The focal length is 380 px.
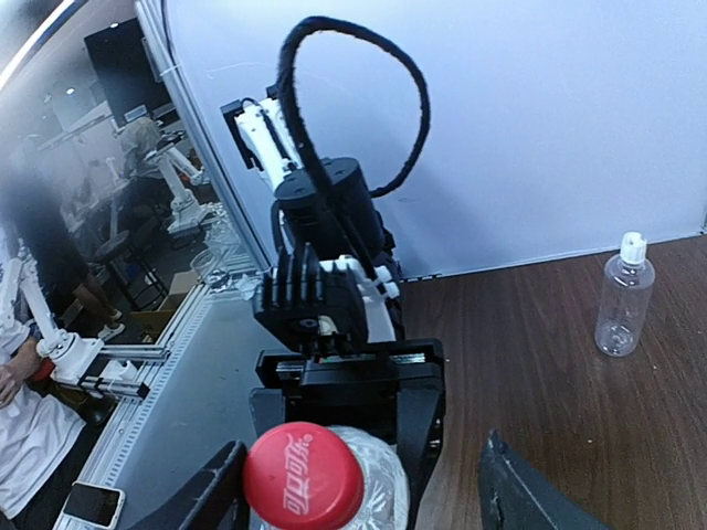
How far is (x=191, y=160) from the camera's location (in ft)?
3.987

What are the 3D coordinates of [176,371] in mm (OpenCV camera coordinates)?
(-387, 230, 708)

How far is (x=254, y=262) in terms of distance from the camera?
0.832m

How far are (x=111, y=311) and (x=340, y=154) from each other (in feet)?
9.389

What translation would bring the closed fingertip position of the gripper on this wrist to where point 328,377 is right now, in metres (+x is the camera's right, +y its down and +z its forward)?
(-0.016, 0.001, 0.084)

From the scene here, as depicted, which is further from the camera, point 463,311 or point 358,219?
point 463,311

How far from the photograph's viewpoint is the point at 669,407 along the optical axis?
1.125 ft

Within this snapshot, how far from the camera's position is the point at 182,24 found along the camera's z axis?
0.525 m

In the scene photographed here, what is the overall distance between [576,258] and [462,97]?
0.358 m

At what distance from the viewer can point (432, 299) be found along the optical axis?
2.178 feet

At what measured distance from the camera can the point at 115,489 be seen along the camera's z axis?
1.555 feet

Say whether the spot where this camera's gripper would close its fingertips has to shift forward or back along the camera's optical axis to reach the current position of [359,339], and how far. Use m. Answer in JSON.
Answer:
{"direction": "forward", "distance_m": 0.066}

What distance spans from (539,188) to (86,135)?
390.1cm

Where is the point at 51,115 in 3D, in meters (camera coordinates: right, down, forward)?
(-2.866, -1.373, 2.479)

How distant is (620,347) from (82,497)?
932mm

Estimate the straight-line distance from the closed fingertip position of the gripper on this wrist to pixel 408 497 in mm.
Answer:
46

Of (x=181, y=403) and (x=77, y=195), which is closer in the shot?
(x=181, y=403)

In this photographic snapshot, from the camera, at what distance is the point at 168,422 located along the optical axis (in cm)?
59.5

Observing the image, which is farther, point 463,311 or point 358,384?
point 463,311

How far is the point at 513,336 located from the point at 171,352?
0.708 metres

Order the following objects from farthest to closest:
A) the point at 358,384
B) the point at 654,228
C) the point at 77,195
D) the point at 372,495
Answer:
the point at 77,195 → the point at 654,228 → the point at 358,384 → the point at 372,495

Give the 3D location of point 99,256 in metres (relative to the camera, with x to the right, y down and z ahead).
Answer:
(-1.688, -0.040, 2.044)

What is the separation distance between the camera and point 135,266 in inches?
116.60

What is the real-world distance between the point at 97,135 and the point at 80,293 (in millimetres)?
1657

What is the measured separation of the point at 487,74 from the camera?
0.524 m

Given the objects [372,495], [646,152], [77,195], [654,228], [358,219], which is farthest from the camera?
[77,195]

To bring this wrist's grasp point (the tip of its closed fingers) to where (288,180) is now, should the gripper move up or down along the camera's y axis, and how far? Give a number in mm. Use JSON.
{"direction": "up", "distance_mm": 108}
